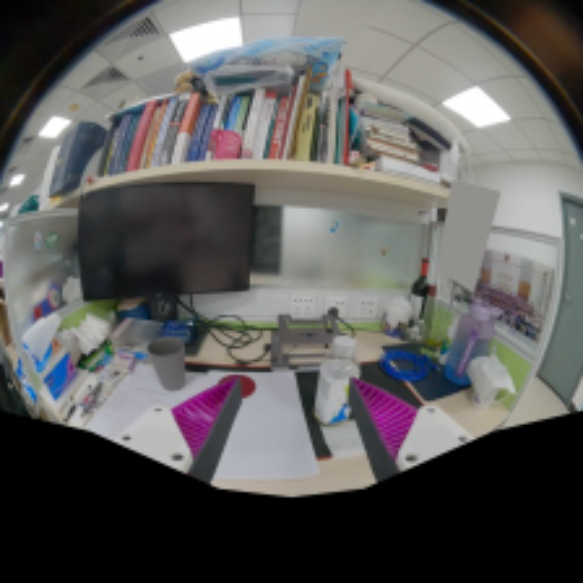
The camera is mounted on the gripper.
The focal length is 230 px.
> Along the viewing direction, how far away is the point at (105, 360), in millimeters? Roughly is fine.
435 mm
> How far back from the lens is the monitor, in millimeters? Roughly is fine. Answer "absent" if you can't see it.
545 mm
